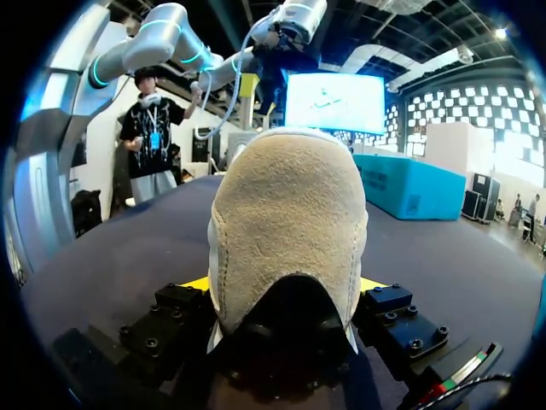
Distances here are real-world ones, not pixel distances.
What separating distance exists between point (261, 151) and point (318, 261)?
0.048 meters

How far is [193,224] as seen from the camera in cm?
27.3

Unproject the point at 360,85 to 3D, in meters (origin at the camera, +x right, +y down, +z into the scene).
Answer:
(0.728, -1.196, 1.317)

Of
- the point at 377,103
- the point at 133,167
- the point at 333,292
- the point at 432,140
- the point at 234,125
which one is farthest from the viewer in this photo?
the point at 234,125

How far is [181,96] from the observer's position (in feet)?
12.540

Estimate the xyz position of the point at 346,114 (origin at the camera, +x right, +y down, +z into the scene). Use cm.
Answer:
(59.2, -91.7, 147.3)

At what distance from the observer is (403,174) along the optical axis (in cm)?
33.4

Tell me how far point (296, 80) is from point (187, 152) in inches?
150.08

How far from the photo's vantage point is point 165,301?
63mm

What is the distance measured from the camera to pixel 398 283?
0.506ft

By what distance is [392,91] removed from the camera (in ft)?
14.501

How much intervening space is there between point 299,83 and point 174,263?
1986mm

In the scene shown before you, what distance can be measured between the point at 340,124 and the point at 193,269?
174.4cm

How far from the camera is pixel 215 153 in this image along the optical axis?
170.18 inches

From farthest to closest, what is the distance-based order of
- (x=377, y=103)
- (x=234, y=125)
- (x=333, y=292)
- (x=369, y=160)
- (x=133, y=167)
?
(x=234, y=125)
(x=377, y=103)
(x=133, y=167)
(x=369, y=160)
(x=333, y=292)

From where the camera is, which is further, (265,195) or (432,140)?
(432,140)

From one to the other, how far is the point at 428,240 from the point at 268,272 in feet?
1.086

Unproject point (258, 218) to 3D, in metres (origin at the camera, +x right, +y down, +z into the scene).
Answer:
(-0.010, 0.003, 0.069)

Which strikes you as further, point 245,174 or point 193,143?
point 193,143

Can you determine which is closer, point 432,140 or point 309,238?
point 309,238

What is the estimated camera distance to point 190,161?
431.2 cm

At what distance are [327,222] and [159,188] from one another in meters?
1.455

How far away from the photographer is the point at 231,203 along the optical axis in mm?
72
